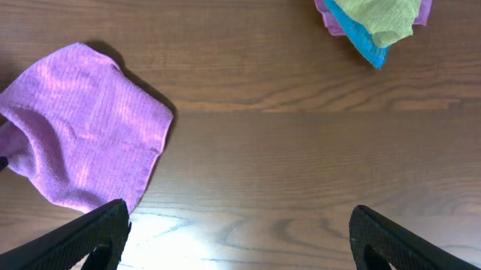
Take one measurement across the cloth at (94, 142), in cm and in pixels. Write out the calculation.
Actual size ≈ 28.8 cm
Edge pixels: (18, 77), (146, 186)
Apparent size = √((146 - 18)² + (186 - 77)²) = 168 px
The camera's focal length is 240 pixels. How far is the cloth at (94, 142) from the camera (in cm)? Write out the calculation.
Depth = focal length × actual size / apparent size = 240 × 28.8 / 168 = 41.1 cm
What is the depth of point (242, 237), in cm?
40.4
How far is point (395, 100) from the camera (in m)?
0.419
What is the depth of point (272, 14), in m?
0.435
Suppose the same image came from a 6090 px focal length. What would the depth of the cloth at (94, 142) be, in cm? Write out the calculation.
Depth = focal length × actual size / apparent size = 6090 × 28.8 / 168 = 1044.0 cm
